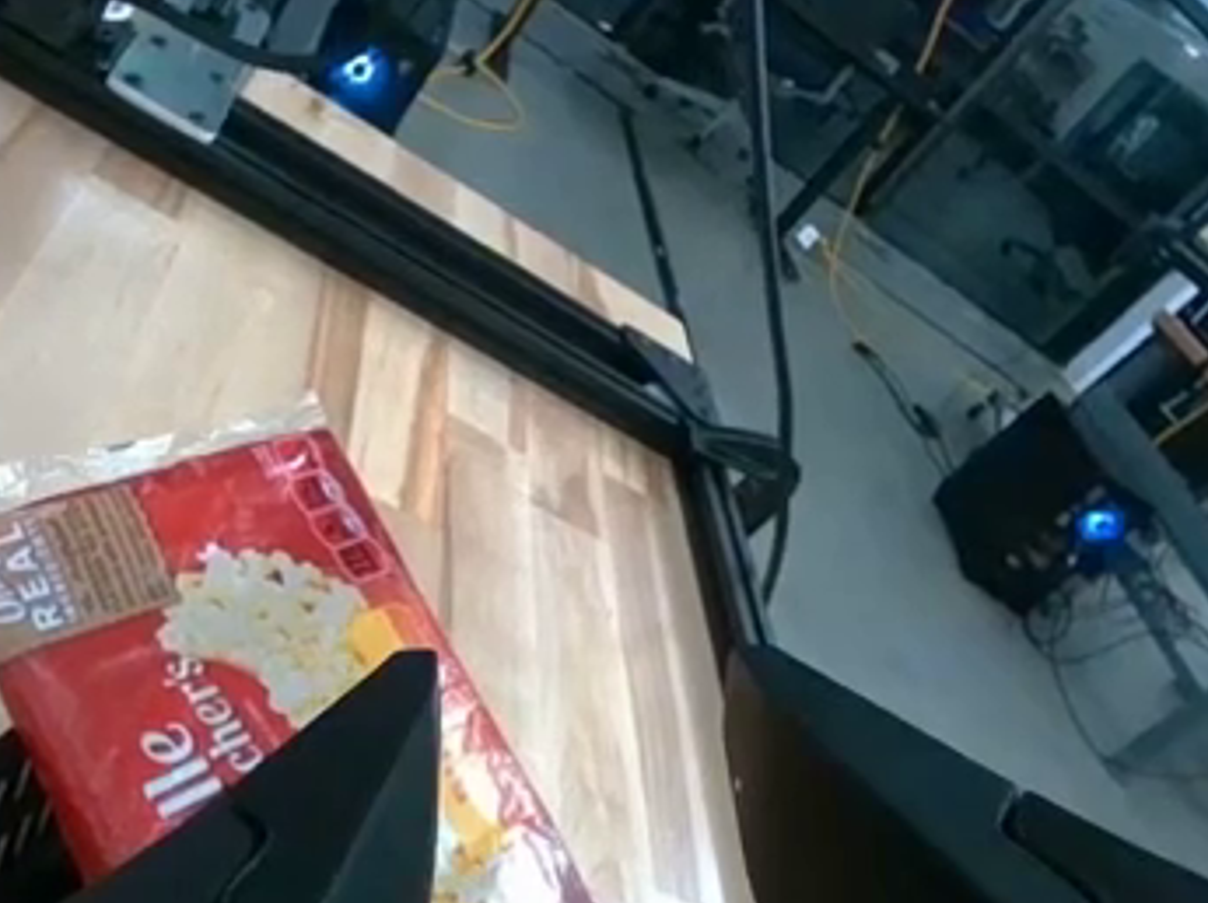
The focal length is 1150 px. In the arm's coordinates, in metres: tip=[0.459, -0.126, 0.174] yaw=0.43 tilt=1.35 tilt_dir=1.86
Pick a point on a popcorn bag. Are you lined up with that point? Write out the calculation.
Popcorn bag: at (183, 589)
Going straight down, the gripper lands: below the image
Error right in the image: about -0.028 m
Error up in the image: about 0.107 m
Image right, in the arm's axes = (cos(yaw), sin(yaw)) = (cos(0.43), sin(0.43)) = (0.909, 0.417)
Image up, in the arm's axes = (-sin(yaw), cos(yaw)) = (-0.417, 0.909)
Move = error right * image right + error up * image up = -0.028 * (0.909, 0.417) + 0.107 * (-0.417, 0.909) = (-0.070, 0.086) m
New position = tip + move = (0.459, -0.126) + (-0.070, 0.086) = (0.389, -0.040) m
Length of the move = sqrt((-0.070)^2 + 0.086^2) = 0.111 m
Lined up (within 0.02 m)? 0.111 >= 0.02, so no
